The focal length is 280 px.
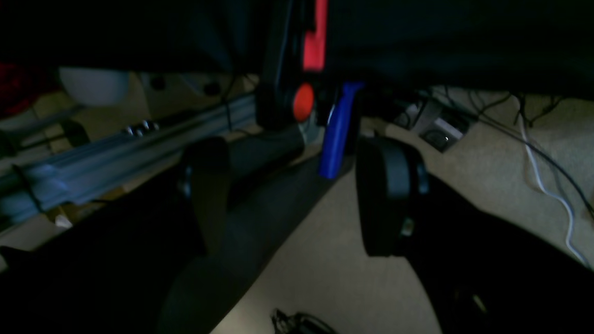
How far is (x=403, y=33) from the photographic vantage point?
14.9 cm

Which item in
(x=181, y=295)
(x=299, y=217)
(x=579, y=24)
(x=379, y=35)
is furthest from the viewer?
(x=299, y=217)

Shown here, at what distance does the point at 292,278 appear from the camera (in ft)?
5.379

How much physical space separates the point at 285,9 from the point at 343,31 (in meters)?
0.037

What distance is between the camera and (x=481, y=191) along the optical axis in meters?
0.883

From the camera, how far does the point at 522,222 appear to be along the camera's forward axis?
33.51 inches

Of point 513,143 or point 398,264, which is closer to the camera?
point 513,143

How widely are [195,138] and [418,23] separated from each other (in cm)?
44.3

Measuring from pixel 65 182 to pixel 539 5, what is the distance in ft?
1.594

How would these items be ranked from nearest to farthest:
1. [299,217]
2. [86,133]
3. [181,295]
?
[181,295] < [299,217] < [86,133]

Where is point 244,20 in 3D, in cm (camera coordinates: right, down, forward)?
(-3.6, -10.3, 19.8)

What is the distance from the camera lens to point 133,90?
4.986ft

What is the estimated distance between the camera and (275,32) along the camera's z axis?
156 mm

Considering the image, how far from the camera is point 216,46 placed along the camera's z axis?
21.9 centimetres

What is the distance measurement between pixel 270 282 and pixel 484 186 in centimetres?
136.4

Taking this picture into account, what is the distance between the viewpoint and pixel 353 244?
126.5 centimetres

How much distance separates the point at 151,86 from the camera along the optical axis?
57.42 inches

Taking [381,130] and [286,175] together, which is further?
[381,130]

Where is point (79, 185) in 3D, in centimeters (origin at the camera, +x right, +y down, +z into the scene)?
(-29.4, 2.6, 37.9)

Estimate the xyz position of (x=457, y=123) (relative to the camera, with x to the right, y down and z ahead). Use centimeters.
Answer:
(47.3, -12.7, 82.3)

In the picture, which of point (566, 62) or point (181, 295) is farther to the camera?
point (181, 295)

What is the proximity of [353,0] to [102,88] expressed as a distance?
0.992 m

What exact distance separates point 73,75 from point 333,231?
3.710 ft
